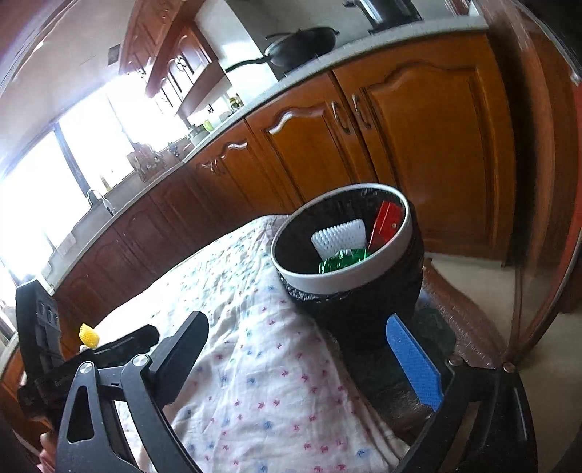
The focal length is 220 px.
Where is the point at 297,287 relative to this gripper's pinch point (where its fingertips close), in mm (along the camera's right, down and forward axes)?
(1, 10, 140)

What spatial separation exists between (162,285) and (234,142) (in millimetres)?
762

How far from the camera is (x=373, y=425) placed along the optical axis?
144 mm

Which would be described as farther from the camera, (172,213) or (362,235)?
(172,213)

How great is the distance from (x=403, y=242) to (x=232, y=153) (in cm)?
104.0

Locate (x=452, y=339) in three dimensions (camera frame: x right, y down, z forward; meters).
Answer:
(0.291, 0.166, 0.317)

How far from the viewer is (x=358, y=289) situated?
9.07 inches

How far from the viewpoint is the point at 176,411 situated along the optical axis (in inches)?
7.34

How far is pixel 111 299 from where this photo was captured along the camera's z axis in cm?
117.7

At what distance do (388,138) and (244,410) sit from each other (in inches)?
26.81

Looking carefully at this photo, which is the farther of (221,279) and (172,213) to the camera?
(172,213)

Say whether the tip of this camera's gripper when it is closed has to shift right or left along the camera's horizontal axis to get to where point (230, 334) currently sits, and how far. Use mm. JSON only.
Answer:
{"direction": "left", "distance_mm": 85}

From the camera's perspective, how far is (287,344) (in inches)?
8.43

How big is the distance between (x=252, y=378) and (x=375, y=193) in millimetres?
310

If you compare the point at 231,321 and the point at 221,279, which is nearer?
the point at 231,321

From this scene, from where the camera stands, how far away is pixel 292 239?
0.364 meters

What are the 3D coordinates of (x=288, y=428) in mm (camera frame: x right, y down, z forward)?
(-6, 146, 140)

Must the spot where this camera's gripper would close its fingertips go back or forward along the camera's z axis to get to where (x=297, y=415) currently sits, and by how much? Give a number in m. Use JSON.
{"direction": "forward", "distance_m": 0.020}

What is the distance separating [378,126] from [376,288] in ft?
1.701

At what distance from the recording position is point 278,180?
3.233ft

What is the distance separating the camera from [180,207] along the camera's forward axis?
4.895 ft

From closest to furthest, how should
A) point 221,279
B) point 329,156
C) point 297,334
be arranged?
1. point 297,334
2. point 221,279
3. point 329,156

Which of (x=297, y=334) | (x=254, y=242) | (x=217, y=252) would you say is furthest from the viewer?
(x=217, y=252)

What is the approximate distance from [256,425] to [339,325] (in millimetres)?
158

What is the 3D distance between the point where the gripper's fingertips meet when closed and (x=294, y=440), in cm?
11.4

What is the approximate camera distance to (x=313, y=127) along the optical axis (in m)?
0.668

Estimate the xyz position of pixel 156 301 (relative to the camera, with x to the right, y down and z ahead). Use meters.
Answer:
(-0.337, 0.126, 0.456)
